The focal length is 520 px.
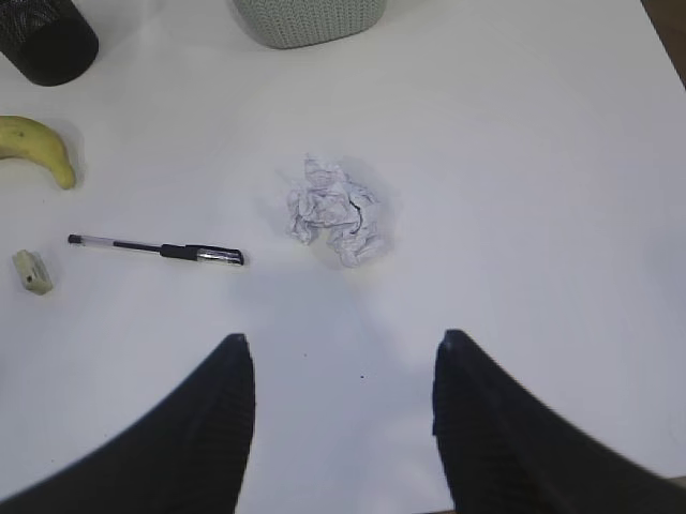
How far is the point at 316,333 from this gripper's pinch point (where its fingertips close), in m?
0.268

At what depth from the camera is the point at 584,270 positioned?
1.245 feet

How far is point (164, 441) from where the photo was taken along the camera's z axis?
0.075 metres

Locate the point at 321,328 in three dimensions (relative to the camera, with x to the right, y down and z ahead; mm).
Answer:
(-17, 67, 386)

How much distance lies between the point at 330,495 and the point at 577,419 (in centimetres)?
16.7

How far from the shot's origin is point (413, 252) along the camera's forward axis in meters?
0.401

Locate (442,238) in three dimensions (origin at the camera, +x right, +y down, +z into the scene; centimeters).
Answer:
(7.5, 0.1, 40.2)

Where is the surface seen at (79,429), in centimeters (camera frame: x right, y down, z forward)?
(-18.9, 13.8, 37.9)

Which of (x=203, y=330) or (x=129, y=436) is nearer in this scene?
(x=129, y=436)

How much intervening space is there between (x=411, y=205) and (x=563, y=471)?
1.165ft

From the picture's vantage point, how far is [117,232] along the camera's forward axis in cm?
43.9

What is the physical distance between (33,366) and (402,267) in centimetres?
28.9

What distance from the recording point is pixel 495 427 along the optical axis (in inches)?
3.12

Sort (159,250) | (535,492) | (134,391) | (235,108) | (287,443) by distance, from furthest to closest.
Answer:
(235,108)
(159,250)
(134,391)
(287,443)
(535,492)

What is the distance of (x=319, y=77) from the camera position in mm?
479

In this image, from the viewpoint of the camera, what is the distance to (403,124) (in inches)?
17.63

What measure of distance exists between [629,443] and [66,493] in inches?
14.09

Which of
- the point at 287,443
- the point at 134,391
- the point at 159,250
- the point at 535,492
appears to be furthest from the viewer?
the point at 159,250

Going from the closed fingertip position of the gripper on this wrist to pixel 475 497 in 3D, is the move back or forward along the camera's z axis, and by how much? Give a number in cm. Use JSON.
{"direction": "back", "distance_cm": 3.1}

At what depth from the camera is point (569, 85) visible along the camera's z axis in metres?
0.443

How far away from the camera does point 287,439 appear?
35.9 cm

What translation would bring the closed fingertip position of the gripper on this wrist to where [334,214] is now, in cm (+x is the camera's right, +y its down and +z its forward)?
(-0.6, -4.1, 25.8)

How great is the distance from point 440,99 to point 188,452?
16.58 inches

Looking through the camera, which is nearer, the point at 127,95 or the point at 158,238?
the point at 158,238

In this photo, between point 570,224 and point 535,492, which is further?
point 570,224

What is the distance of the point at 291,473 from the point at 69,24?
43.3 centimetres

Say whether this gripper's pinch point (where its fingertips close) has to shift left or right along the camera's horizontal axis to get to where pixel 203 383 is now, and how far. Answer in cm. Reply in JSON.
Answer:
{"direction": "left", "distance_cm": 2.3}
